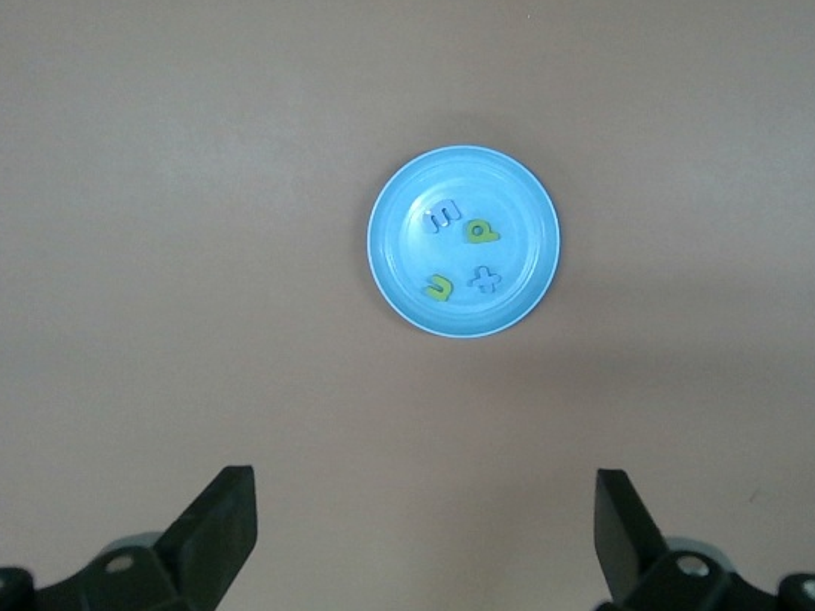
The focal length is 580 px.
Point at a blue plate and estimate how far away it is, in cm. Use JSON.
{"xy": [464, 225], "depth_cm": 61.6}
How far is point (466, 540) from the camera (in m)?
0.67
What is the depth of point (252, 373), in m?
0.63
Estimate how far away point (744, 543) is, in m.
0.68
